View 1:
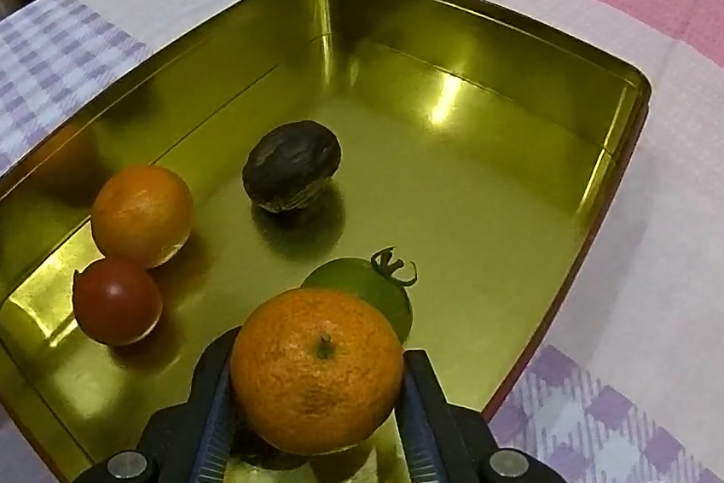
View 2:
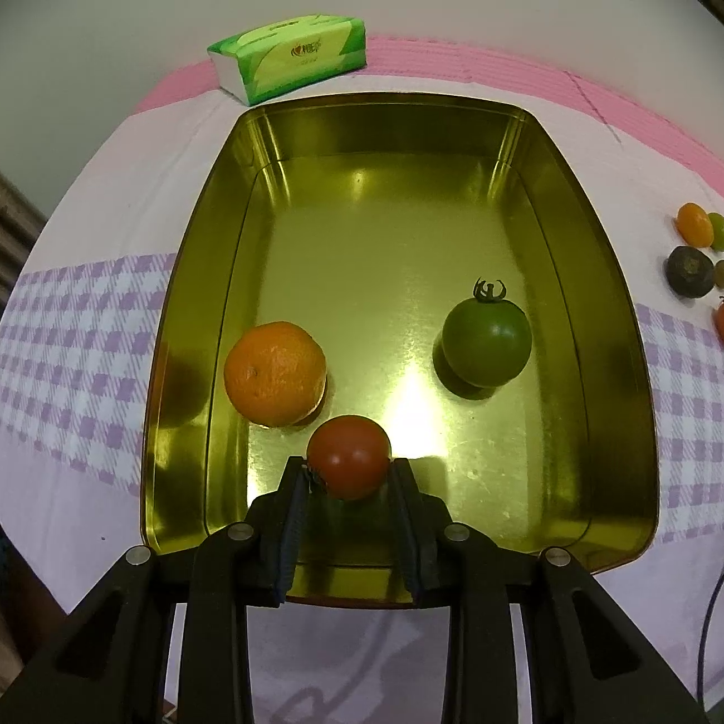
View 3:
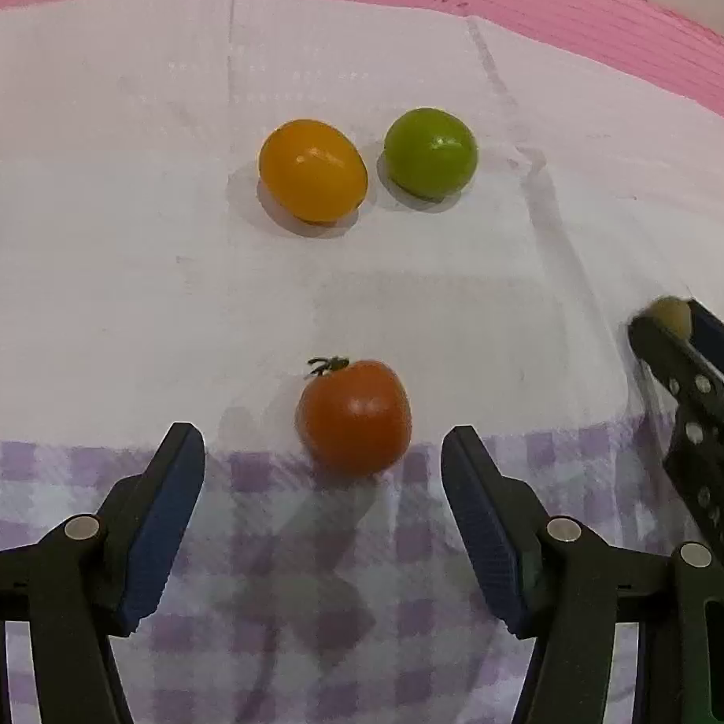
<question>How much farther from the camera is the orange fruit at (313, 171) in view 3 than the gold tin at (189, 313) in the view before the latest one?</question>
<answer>1.0 inches</answer>
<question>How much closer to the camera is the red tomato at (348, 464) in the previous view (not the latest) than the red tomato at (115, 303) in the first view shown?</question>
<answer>2.2 inches</answer>
